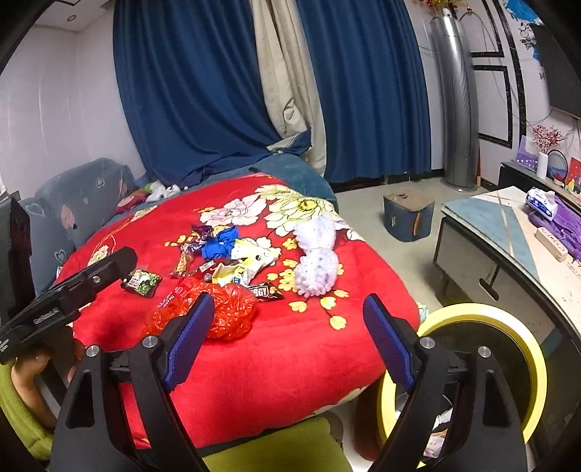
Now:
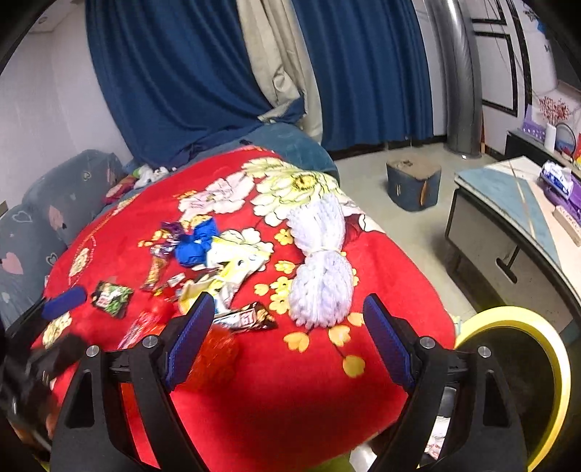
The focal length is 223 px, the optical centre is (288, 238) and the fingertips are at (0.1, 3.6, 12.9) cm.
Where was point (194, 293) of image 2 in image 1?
[223, 273]
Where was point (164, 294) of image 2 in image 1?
[194, 277]
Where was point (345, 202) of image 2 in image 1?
[337, 220]
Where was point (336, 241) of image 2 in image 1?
[328, 243]
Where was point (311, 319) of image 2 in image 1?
[309, 289]
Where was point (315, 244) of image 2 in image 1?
[313, 244]
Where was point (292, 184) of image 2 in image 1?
[297, 206]
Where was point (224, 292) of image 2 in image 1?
[245, 276]
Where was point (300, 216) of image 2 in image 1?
[303, 227]
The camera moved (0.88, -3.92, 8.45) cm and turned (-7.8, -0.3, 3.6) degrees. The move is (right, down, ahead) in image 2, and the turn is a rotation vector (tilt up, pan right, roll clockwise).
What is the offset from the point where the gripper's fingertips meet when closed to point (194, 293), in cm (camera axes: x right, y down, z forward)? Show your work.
Same point in image 1: (223, 273)
Lens distortion: small
Corrected for the turn = (223, 273) rotated by (7.8, 0.3, -3.6) degrees = (226, 246)
Parallax in y = 246 - 293 = -47 px
Pixels from centre = 246 - 238 = 8 px
Depth = (focal length * move down - pixels from centre * move ahead) / parallax = (223 * (-3.92) - 8 * 8.45) / (-47) = (-874.16 - 67.6) / (-47) = -941.76 / (-47) = 20.0 cm
Right of the camera ~ -9.2 cm
Down from the camera ~ 5.3 cm
From the fingertips = (right, down, depth) - fingertips = (-9.2, 5.3, 20.0) - (0.1, 3.6, 12.9) = (-9.3, 1.7, 7.1) cm
Between the fingers? no
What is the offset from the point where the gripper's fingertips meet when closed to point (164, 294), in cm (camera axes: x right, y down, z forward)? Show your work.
Same point in image 1: (194, 277)
Lens distortion: too large to triangulate
Depth ~ 21.8 cm
Right of the camera ~ -14.0 cm
Down from the camera ~ 6.3 cm
From the fingertips = (right, down, depth) - fingertips = (-14.0, 6.3, 21.8) - (0.1, 3.6, 12.9) = (-14.1, 2.7, 8.9) cm
Between the fingers? no
